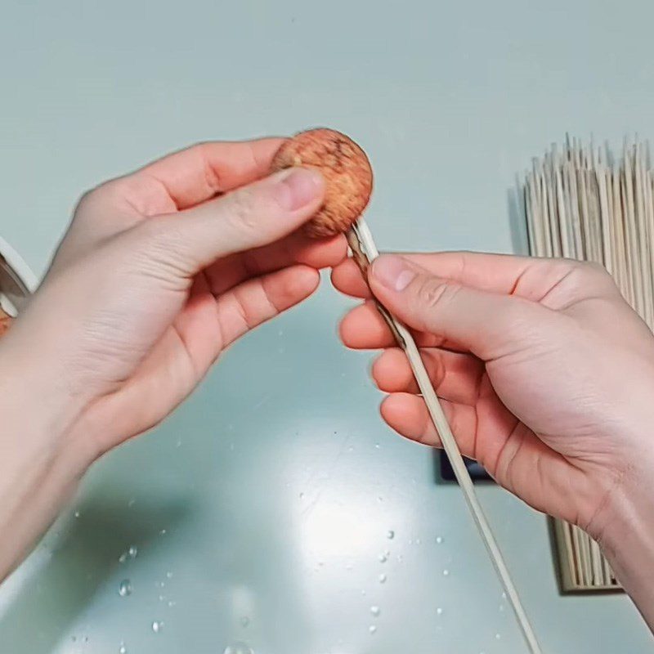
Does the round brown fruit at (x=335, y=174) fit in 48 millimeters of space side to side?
Yes.
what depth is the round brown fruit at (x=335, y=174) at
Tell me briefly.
Somewhere near 493 millimeters.
